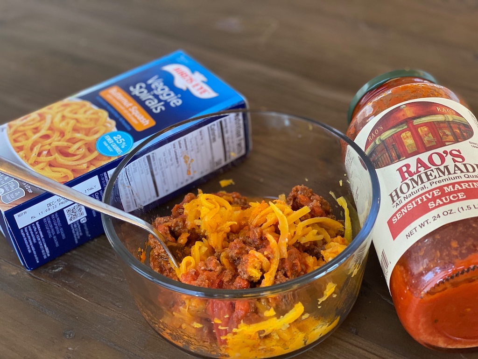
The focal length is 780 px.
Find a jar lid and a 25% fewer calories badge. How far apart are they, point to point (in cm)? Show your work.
Jar lid: pixel (384, 80), depth ≈ 51.5 cm
25% fewer calories badge: pixel (115, 143), depth ≈ 52.9 cm
Gap in the image plane ≈ 18.6 cm
Depth gap = 52.9 - 51.5 = 1.4 cm
Total distance = √(gap in the image plane² + depth gap²) = √(18.6² + 1.4²) = 18.7 cm
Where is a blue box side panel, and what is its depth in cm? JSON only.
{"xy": [80, 229], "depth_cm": 53.0}
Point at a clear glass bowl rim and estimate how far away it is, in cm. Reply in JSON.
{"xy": [256, 290], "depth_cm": 41.7}
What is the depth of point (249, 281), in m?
0.46
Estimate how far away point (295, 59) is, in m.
0.70
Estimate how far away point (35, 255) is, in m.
0.52
